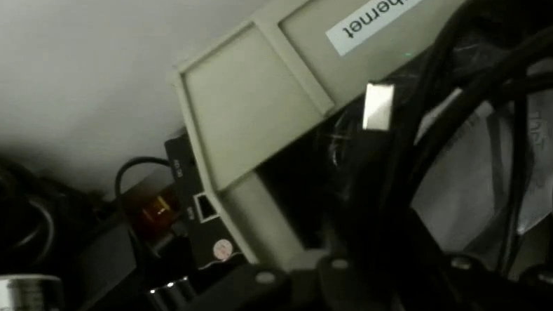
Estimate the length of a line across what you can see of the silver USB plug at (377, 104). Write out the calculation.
Real span ≈ 1.4 cm
Edge pixels: (375, 130), (380, 83)
Span in the image = √((380 − 375)² + (130 − 83)²) = 47 px
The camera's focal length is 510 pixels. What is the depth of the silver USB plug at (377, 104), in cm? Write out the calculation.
Depth = focal length × real span ÷ span in the image = 510 × 1.4 ÷ 47 = 15.2 cm
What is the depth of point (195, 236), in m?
0.257
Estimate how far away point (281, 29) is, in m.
0.192
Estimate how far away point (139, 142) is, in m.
0.284
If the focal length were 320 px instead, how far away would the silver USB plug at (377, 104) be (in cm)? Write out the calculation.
Depth = focal length × real span ÷ span in the image = 320 × 1.4 ÷ 47 = 9.5 cm
